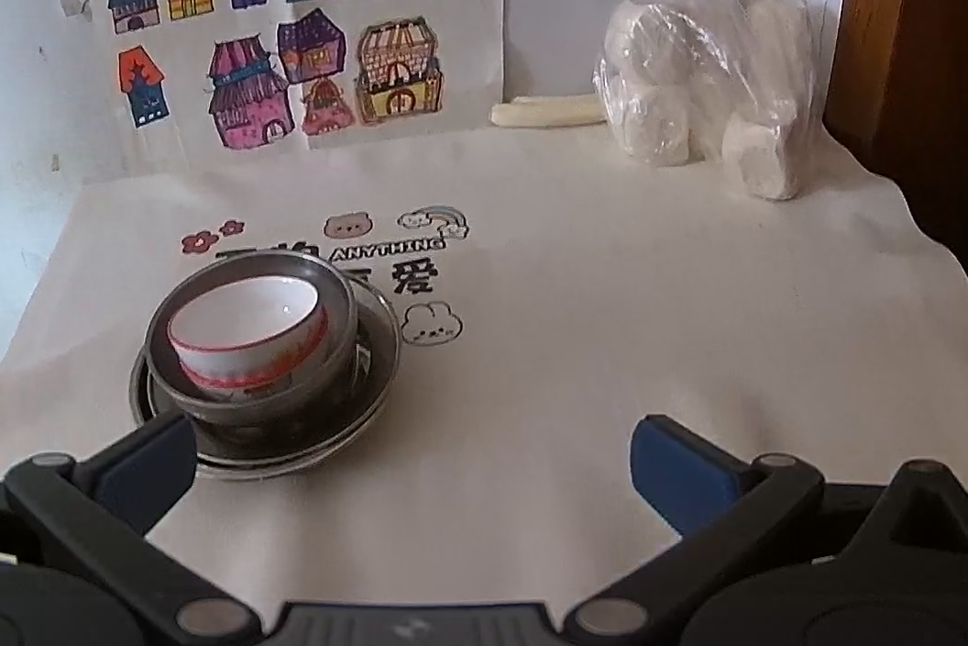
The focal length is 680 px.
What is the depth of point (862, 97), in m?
0.55
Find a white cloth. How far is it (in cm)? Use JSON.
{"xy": [611, 291], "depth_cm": 46.3}
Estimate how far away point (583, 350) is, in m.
0.42
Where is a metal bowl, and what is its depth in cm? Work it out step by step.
Position in the image: (336, 295)
Endpoints: (150, 371), (357, 308)
Apparent span = √((357 - 150)² + (371 - 308)²) = 216 px
Real span ≈ 12.5 cm
Depth = focal length · real span / apparent span = 680 · 12.5 / 216 = 39.4 cm
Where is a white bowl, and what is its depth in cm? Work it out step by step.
Position in the image: (245, 337)
Endpoints: (180, 364), (324, 308)
Apparent span = √((324 - 180)² + (364 - 308)²) = 155 px
Real span ≈ 8.5 cm
Depth = focal length · real span / apparent span = 680 · 8.5 / 155 = 37.3 cm
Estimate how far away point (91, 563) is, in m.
0.06
